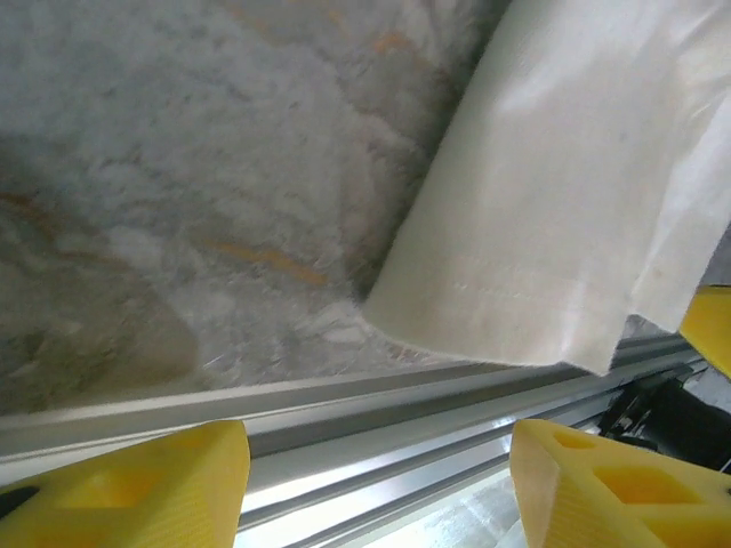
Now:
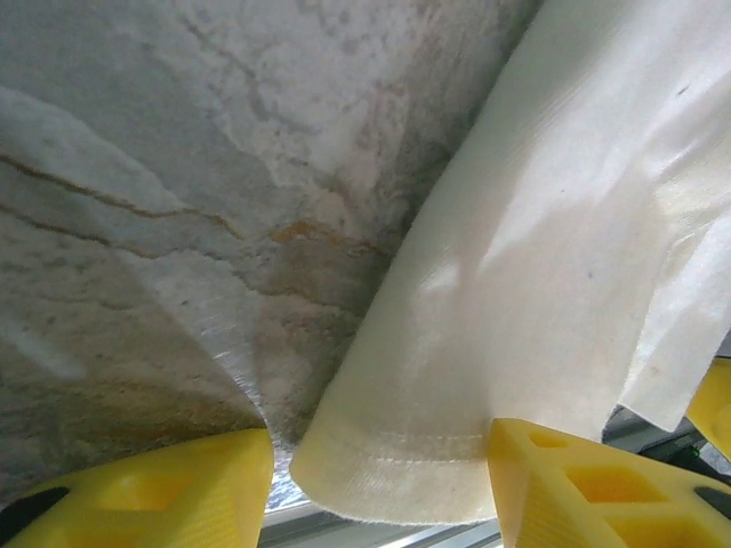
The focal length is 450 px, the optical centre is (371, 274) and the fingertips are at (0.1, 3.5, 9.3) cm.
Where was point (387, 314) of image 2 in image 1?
[463, 140]
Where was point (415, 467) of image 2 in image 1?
[486, 296]
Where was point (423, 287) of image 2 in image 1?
[496, 105]
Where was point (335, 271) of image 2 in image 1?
[415, 98]
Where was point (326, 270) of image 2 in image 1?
[408, 95]
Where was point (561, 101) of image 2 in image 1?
out of view
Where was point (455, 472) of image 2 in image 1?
[519, 308]
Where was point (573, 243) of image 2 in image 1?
[612, 98]
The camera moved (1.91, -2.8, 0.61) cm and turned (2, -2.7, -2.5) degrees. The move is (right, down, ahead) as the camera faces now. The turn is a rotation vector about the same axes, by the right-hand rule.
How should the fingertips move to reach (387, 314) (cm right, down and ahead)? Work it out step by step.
Match in image 1: (463, 140)
Lens distortion: small
Corrected for the turn = (463, 140) rotated by (-2, 2.7, 2.5) degrees = (490, 160)
Shift in y = 160 − 314 = -154 px
Pixels from centre = 160 − 274 = -114 px
Depth = (focal length × move down − pixels from centre × move ahead) ÷ shift = (450 × (-2.8) − (-114) × 0.61) ÷ (-154) = (-1260 − (-69.54)) ÷ (-154) = -1190.46 ÷ (-154) = 7.7 cm
Right of the camera = (x − centre x) × depth ÷ focal length = (387 − 371) × 7.7 ÷ 450 = 0.3 cm
Down from the camera = (y − centre y) × depth ÷ focal length = (314 − 274) × 7.7 ÷ 450 = 0.7 cm
From the fingertips = (right, down, depth) − fingertips = (0.3, 0.7, 7.7) − (0.1, 3.5, 9.3) = (0.2, -2.8, -1.6) cm
Would closing now pinch that exact spot? no
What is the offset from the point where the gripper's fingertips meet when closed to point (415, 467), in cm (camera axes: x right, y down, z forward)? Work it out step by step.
Match in image 1: (486, 296)
Lens distortion: small
Corrected for the turn = (486, 296) rotated by (-2, 2.7, 2.5) degrees = (508, 318)
Shift in y = 318 − 467 = -149 px
Pixels from centre = 318 − 274 = 44 px
Depth = (focal length × move down − pixels from centre × move ahead) ÷ shift = (450 × (-2.8) − 44 × 0.61) ÷ (-149) = (-1260 − 26.84) ÷ (-149) = -1286.84 ÷ (-149) = 8.6 cm
Right of the camera = (x − centre x) × depth ÷ focal length = (415 − 371) × 8.6 ÷ 450 = 0.8 cm
Down from the camera = (y − centre y) × depth ÷ focal length = (467 − 274) × 8.6 ÷ 450 = 3.7 cm
From the fingertips = (right, down, depth) − fingertips = (0.8, 3.7, 8.6) − (0.1, 3.5, 9.3) = (0.7, 0.2, -0.7) cm
Would closing now pinch that exact spot? yes
